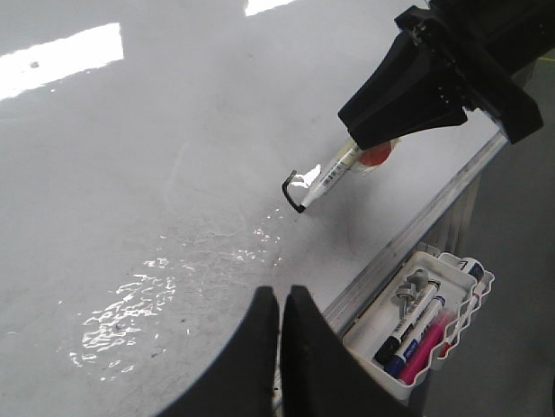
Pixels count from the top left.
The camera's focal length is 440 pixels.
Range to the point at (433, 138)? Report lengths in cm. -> approximately 49.4cm
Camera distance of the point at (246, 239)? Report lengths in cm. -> approximately 32.5cm
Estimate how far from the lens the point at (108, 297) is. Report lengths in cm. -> approximately 26.2cm
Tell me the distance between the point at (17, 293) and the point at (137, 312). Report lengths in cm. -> approximately 6.4cm
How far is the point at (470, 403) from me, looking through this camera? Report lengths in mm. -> approximately 1260mm
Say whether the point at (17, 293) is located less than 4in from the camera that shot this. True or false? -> false
